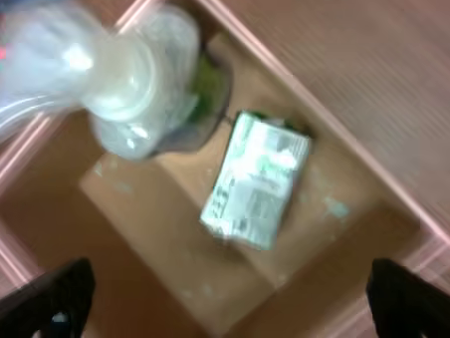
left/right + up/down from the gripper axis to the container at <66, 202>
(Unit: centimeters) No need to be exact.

left: 13 cm and down: 7 cm

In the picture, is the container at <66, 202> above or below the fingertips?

above

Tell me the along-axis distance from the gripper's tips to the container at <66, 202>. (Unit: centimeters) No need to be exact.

approximately 15 cm

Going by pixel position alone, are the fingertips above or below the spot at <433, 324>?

above

